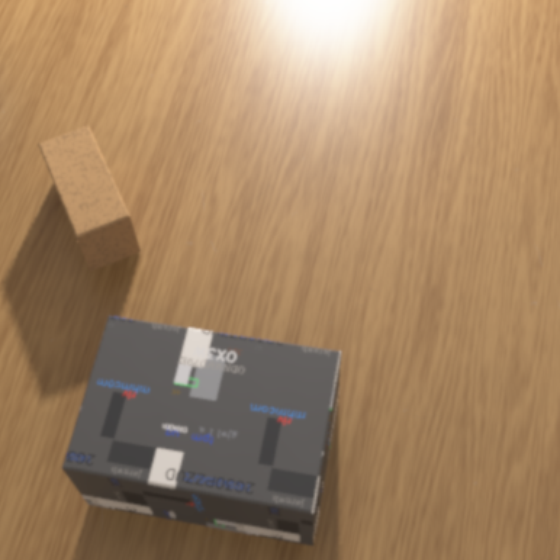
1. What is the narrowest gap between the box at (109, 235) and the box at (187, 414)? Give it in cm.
5.2 cm
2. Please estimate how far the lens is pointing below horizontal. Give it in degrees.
60 degrees
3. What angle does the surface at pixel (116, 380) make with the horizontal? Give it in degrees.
0 degrees
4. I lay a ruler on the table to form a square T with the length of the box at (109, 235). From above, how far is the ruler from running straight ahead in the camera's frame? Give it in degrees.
65 degrees
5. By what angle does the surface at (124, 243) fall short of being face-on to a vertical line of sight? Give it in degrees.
90 degrees
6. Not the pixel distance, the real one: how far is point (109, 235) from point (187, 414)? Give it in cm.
10.7 cm
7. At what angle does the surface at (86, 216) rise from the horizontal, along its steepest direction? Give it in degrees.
0 degrees
